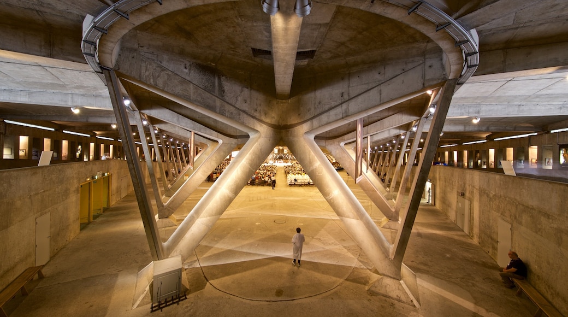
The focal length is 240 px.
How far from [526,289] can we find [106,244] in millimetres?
13795

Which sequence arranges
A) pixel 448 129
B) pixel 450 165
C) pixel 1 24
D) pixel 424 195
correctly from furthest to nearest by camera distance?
pixel 450 165, pixel 424 195, pixel 448 129, pixel 1 24

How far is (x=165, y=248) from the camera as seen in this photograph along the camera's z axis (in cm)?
654

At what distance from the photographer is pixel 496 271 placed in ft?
25.7

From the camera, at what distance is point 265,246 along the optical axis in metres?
9.48

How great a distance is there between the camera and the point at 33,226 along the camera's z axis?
25.0ft

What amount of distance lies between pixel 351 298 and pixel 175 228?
9663mm

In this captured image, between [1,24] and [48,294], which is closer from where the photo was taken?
[1,24]

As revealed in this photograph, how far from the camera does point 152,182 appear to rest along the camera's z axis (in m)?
12.6

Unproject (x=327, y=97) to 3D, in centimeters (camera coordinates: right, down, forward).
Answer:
(130, -182, 709)

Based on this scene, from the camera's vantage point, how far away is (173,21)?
445 cm

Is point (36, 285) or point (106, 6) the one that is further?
point (36, 285)

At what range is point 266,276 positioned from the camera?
716 centimetres

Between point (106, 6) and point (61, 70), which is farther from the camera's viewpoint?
point (61, 70)

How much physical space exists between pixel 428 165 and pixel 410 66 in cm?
231

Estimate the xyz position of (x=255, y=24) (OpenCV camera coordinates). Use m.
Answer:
(-0.53, -2.54, 4.55)

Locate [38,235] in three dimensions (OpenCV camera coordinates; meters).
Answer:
(-8.01, 2.50, 7.82)

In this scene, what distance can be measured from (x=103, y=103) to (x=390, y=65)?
11561 millimetres

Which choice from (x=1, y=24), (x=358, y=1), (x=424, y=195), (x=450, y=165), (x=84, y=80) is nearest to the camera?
(x=358, y=1)

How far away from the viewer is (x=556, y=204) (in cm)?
592

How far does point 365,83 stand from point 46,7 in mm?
6431

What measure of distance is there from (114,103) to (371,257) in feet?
24.0

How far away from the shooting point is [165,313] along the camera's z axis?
5504 millimetres
